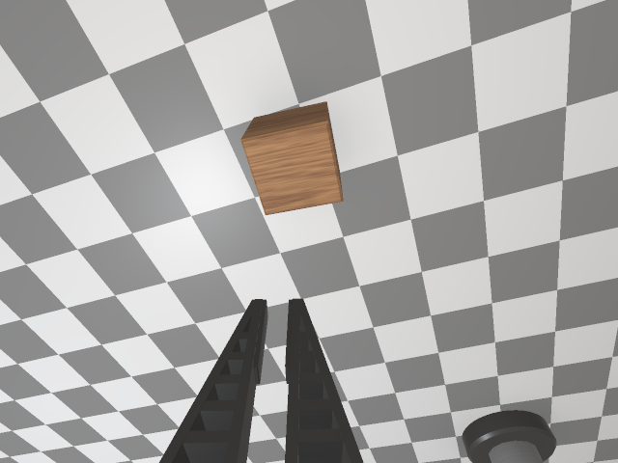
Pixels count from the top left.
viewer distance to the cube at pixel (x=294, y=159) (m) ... 0.18
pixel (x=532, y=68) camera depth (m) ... 0.20
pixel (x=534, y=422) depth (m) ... 0.36
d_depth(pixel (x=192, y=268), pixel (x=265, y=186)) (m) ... 0.09
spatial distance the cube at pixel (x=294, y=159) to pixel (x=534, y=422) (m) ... 0.37
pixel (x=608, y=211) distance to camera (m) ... 0.24
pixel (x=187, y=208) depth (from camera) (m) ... 0.25
